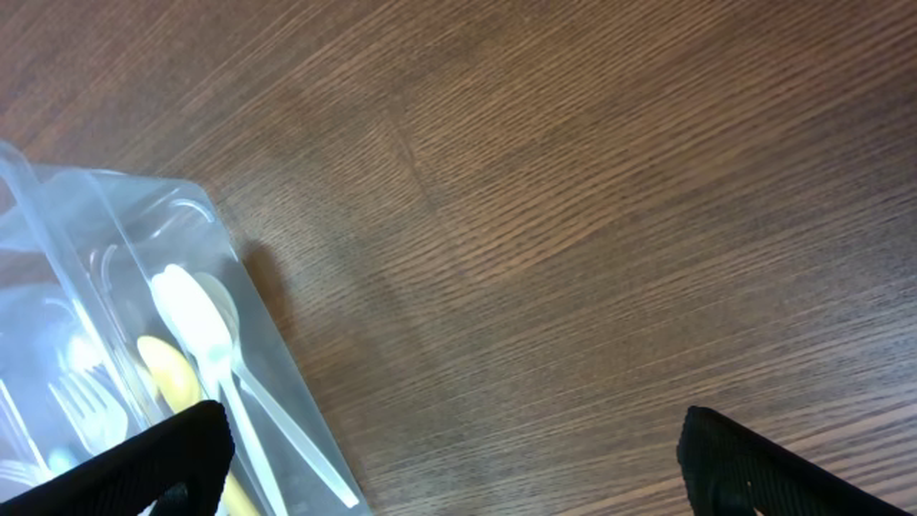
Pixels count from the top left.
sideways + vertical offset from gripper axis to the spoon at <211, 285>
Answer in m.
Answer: Left: 0.13m, then down: 0.05m
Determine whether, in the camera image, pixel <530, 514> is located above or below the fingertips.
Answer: Below
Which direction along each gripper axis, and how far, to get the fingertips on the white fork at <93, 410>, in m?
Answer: Left: 0.25m, then down: 0.16m, then forward: 0.17m
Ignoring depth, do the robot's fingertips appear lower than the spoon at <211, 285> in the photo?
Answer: Yes
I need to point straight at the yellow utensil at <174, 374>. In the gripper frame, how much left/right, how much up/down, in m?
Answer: Left: 0.17m, then down: 0.10m
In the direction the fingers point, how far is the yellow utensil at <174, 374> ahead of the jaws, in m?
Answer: 0.14m
